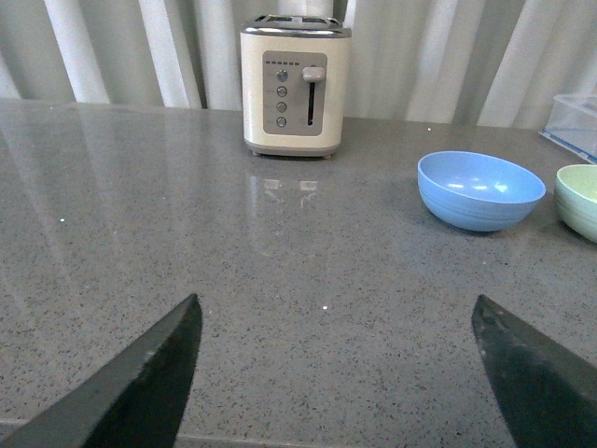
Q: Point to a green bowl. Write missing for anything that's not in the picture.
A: (580,200)
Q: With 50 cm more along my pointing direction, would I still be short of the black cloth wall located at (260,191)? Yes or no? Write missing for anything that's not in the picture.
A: missing
